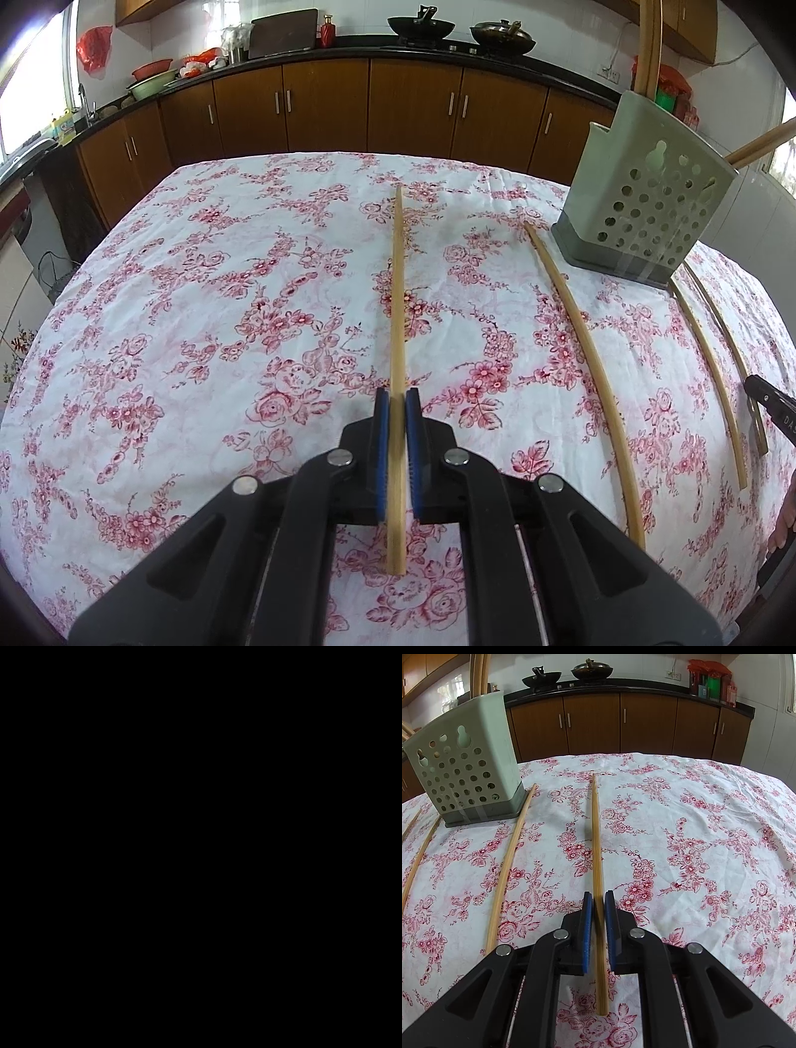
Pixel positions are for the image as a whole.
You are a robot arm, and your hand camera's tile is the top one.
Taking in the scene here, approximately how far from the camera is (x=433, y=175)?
11.04 inches

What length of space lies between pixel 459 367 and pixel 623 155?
173mm

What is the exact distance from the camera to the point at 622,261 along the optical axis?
19.6 cm

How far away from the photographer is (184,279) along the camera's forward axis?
171 millimetres

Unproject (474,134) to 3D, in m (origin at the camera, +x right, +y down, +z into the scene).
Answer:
(0.344, -0.835, 1.129)

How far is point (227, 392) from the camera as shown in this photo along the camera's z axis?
12.6 centimetres

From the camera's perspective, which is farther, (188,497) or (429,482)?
(188,497)

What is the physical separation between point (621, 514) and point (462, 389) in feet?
0.352

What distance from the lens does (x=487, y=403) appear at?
13.4 centimetres

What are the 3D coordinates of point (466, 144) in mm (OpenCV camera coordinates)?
(313, -803, 1173)

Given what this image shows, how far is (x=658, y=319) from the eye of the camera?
0.180 m

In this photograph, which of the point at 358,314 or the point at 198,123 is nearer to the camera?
the point at 358,314

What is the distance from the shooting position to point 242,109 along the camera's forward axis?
1031 millimetres

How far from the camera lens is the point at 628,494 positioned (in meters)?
0.100

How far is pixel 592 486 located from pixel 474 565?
10.5 cm

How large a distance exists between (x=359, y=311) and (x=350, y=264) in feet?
0.132

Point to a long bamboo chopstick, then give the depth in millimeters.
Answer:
(397, 308), 163 millimeters

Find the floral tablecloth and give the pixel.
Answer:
(199, 323)

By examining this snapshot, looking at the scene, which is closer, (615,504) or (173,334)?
(615,504)
